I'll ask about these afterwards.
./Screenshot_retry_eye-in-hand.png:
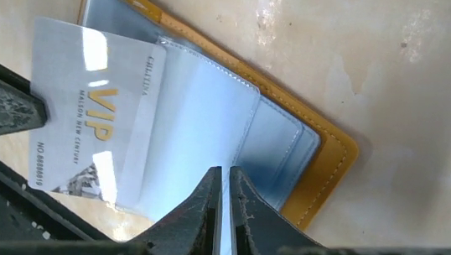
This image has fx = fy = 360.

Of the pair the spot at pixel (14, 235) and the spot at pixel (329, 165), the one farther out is the spot at pixel (14, 235).
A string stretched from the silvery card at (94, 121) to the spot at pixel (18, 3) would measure thirteen centimetres.
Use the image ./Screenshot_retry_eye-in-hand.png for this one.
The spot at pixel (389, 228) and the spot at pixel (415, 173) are two centimetres apart.
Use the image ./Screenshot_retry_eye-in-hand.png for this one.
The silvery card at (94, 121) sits seventeen centimetres from the camera.
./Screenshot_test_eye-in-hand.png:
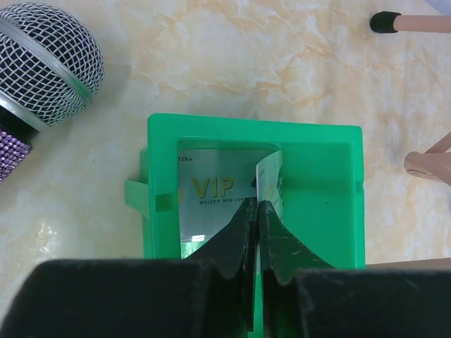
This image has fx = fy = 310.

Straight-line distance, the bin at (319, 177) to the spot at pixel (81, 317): seventeen centimetres.
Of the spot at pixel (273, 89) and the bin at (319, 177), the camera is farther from the spot at pixel (273, 89).
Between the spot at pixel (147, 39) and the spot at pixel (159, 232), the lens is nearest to the spot at pixel (159, 232).
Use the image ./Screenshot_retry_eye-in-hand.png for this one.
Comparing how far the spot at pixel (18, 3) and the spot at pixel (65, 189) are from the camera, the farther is the spot at pixel (18, 3).
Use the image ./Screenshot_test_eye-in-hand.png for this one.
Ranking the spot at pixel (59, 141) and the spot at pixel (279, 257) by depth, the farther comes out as the spot at pixel (59, 141).
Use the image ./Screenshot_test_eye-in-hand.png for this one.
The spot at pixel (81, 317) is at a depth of three centimetres.
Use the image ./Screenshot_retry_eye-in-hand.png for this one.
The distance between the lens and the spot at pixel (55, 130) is seventeen centimetres.
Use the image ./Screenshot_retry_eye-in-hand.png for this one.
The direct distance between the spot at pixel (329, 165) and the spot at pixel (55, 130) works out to twelve centimetres.
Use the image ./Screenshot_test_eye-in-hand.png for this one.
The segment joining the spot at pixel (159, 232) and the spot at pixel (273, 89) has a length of sixteen centimetres.
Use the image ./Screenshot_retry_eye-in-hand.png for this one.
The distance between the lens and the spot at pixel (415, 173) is twelve centimetres.
